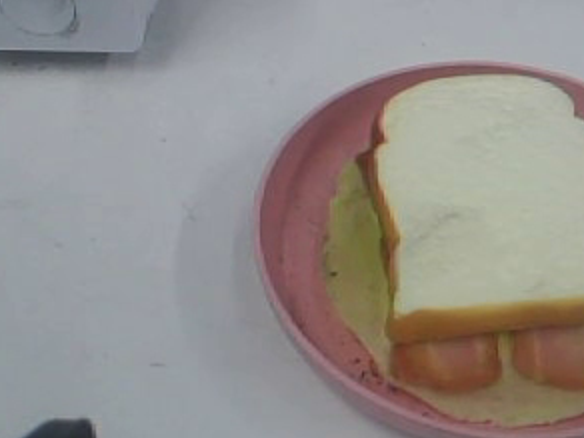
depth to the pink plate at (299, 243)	44.0 cm
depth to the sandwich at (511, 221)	39.1 cm
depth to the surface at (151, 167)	49.1 cm
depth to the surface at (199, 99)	52.3 cm
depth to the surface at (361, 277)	41.5 cm
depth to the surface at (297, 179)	45.2 cm
